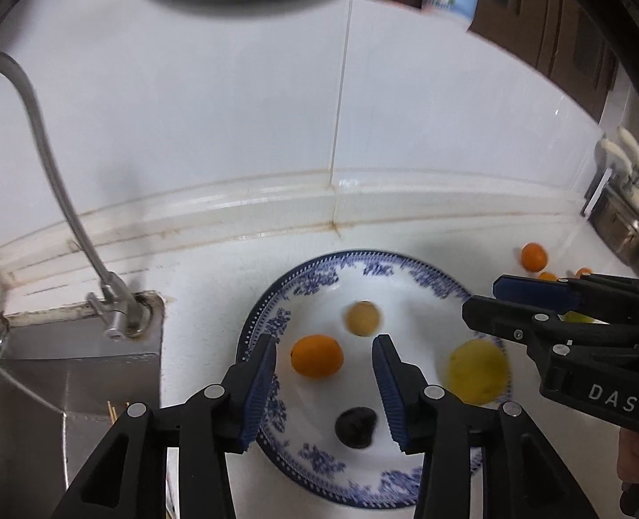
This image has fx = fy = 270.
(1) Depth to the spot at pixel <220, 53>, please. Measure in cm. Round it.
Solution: 16 cm, roughly.
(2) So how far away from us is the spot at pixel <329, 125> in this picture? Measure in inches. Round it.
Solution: The depth is 9 in.
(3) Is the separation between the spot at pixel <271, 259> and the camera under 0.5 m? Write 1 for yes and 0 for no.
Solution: 1
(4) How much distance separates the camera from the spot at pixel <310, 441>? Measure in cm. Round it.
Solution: Its depth is about 14 cm.
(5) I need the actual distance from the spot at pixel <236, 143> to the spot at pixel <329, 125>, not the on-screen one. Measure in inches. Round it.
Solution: approx 3 in
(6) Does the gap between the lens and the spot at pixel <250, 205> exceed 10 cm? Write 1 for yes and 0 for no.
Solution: 1
